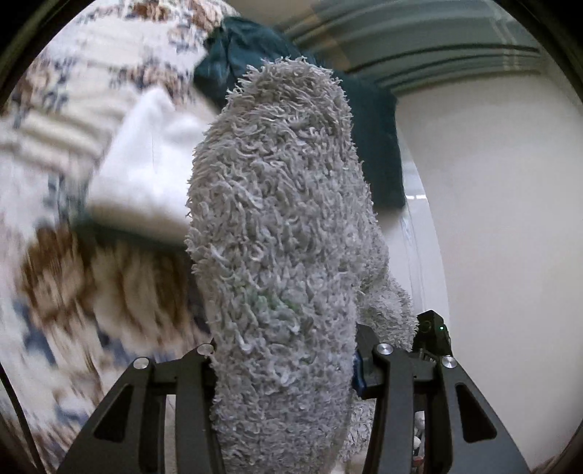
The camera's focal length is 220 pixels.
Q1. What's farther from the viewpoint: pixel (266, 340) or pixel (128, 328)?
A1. Pixel (128, 328).

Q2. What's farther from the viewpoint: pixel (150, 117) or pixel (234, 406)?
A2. Pixel (150, 117).

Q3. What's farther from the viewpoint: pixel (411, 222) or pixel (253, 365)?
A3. Pixel (411, 222).

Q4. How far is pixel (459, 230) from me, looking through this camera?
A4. 89.7 centimetres.

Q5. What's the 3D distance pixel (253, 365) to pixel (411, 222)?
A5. 118.8 centimetres.

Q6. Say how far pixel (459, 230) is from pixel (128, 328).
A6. 127.9 centimetres.

